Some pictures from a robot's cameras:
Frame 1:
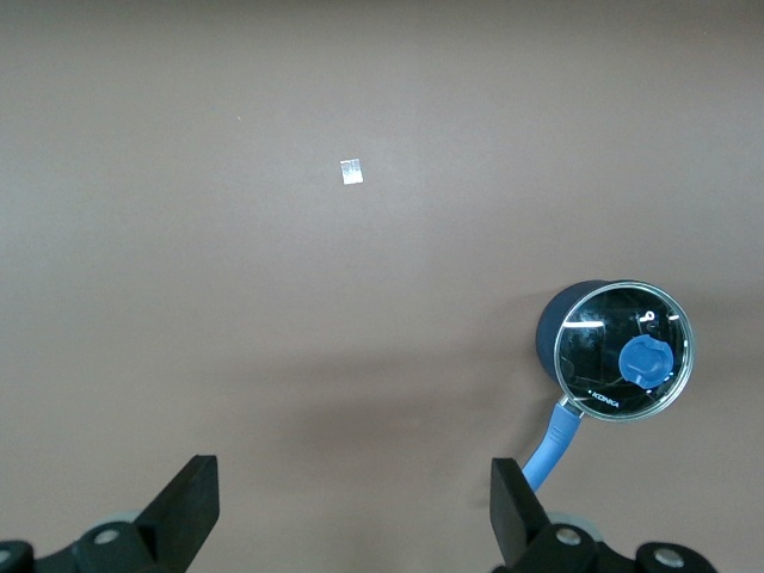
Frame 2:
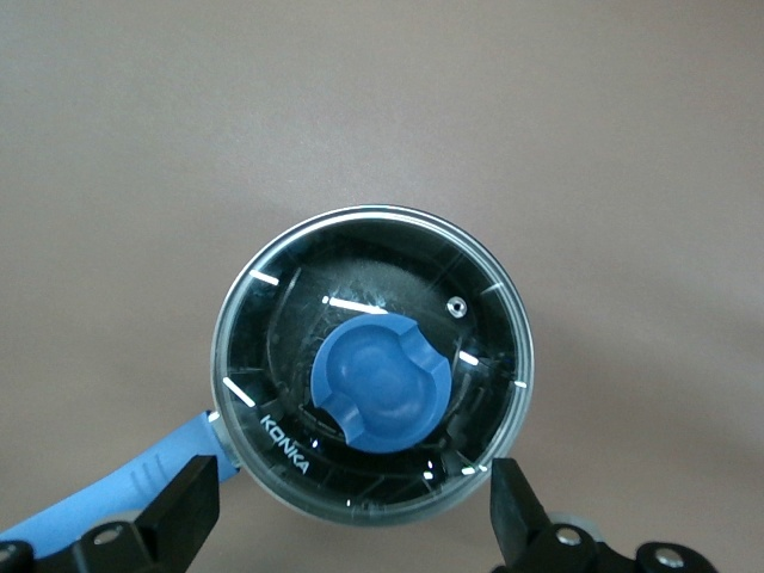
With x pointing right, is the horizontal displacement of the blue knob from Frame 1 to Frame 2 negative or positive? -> Negative
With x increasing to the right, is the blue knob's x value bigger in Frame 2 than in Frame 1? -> No
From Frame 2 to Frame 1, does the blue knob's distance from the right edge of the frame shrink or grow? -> Shrink
